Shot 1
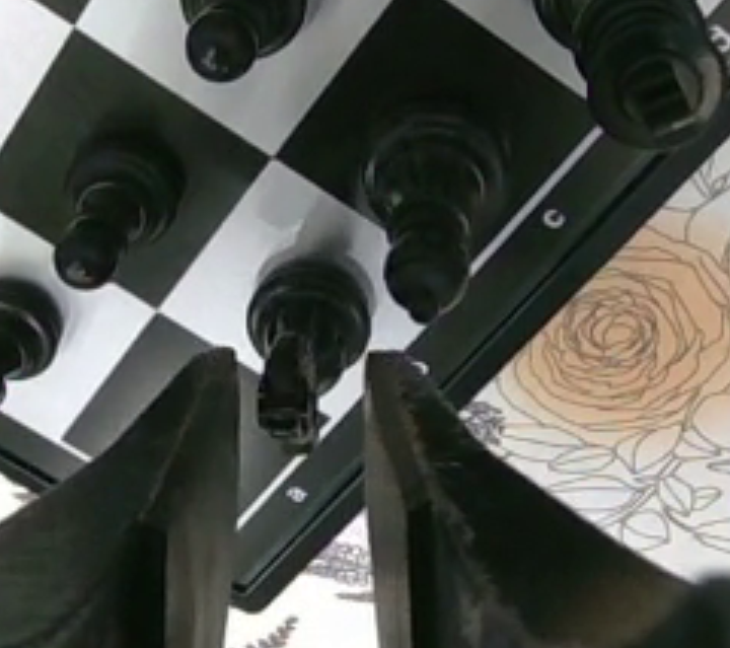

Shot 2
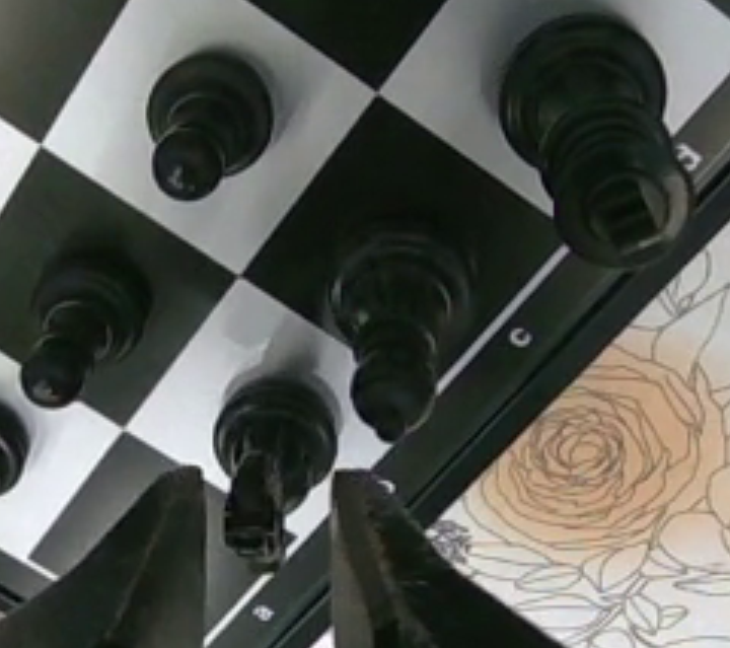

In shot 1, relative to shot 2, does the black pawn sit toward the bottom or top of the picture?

top

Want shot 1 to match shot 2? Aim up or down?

up

